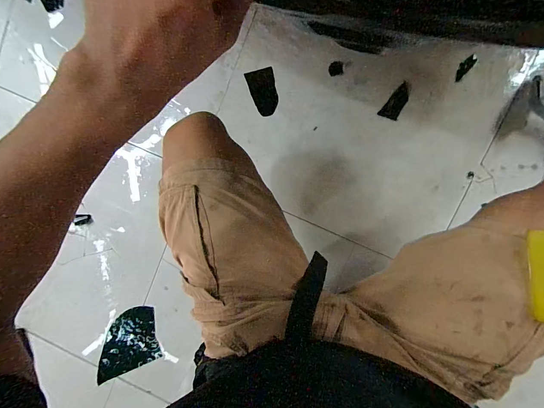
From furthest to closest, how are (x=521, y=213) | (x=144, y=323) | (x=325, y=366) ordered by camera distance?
(x=144, y=323) → (x=521, y=213) → (x=325, y=366)

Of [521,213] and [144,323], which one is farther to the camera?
[144,323]

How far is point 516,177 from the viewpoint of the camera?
2.045 ft

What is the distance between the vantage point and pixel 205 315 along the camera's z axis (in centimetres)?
39.9

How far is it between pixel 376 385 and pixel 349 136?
511mm

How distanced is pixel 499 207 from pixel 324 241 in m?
0.364

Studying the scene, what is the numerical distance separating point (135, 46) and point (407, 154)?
63.3 centimetres

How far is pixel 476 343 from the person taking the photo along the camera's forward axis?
339mm

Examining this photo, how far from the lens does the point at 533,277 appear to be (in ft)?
1.045

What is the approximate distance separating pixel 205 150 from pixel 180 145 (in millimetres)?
38

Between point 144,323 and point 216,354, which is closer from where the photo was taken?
point 216,354

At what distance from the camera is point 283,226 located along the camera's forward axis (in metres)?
0.441

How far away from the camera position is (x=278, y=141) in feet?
2.267

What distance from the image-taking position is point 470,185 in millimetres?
637

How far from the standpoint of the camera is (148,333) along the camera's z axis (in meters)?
0.754

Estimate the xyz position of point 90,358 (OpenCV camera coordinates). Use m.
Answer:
(-0.482, 0.409, 0.760)

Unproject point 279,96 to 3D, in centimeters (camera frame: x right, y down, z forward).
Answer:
(1.7, -25.3, 68.4)

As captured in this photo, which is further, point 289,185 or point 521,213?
point 289,185

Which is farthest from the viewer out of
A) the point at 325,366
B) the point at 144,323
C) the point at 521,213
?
the point at 144,323

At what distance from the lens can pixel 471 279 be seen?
350 millimetres

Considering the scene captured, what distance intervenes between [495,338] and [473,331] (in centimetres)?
2.2

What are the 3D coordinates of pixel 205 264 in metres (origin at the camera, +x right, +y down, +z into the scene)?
(-0.089, 0.080, 0.381)

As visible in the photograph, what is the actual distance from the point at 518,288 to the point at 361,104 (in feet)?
1.555
